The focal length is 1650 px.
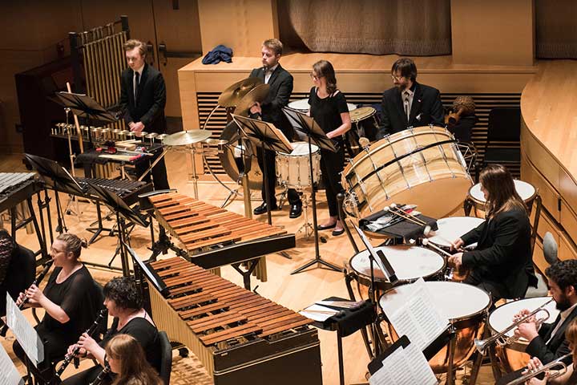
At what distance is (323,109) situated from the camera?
12.2m

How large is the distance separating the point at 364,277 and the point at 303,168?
142 inches

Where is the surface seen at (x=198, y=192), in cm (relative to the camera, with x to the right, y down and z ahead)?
(-83, 0, 1520)

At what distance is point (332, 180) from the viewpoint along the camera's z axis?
12673 mm

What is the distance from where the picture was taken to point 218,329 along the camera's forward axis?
321 inches

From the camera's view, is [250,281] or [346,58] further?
[346,58]

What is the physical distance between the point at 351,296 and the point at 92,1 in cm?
984

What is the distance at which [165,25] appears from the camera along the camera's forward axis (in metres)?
17.8

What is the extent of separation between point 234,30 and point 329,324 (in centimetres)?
846

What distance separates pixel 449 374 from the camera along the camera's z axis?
760cm

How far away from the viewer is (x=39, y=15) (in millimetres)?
17277

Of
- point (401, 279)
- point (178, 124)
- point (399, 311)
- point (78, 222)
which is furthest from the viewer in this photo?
point (178, 124)

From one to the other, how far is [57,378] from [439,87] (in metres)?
6.52

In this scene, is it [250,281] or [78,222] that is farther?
[78,222]

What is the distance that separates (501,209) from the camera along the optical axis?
28.7ft

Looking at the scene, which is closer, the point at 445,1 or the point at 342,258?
the point at 342,258

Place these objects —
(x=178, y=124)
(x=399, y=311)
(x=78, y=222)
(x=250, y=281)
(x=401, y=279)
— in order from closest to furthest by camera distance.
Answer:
1. (x=399, y=311)
2. (x=401, y=279)
3. (x=250, y=281)
4. (x=78, y=222)
5. (x=178, y=124)

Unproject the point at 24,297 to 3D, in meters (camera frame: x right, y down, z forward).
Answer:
(-1.45, 0.57, 9.02)

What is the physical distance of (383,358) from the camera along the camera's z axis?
6475mm

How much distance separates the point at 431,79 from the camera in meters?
14.2

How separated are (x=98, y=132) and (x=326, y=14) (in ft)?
11.2

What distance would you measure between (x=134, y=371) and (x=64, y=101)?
20.1 feet

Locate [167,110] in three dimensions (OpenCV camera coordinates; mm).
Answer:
(-1349, -918, 18413)
